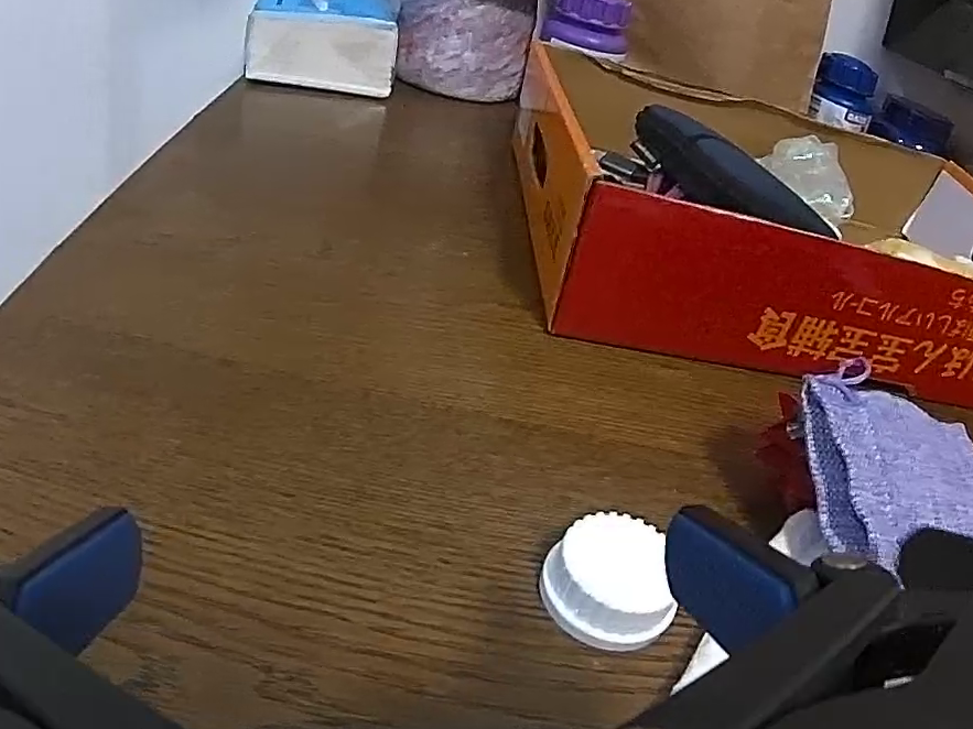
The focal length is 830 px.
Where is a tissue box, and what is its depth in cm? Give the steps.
Location: (333, 35)
Endpoints: (248, 25), (395, 45)
Span in the image = sqrt((395 - 248)^2 + (45 - 25)^2) = 148 px
Physical span: about 10.0 cm
Distance = focal length * physical span / span in the image = 830 * 10.0 / 148 = 56.1 cm
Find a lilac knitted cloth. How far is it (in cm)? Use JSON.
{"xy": [890, 468], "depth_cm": 22.9}
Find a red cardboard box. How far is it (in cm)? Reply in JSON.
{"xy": [639, 269], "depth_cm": 31.4}
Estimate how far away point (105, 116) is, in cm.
75.7
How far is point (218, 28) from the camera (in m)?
0.699
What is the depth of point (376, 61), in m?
0.542
